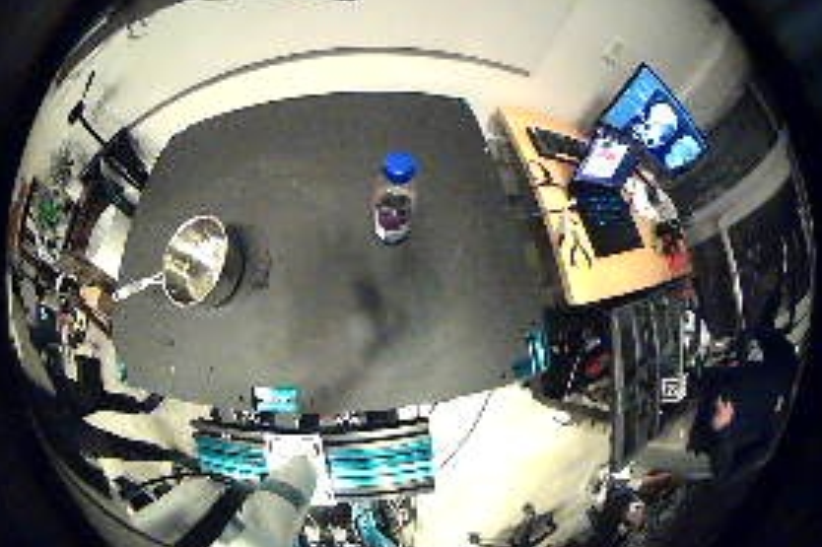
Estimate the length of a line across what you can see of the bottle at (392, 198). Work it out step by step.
True size ≈ 6.2 cm
Edge pixels: (374, 198), (415, 198)
Size in the image = 415 - 374 = 41 px
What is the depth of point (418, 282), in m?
0.433
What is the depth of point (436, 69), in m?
0.599
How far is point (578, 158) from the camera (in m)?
0.645
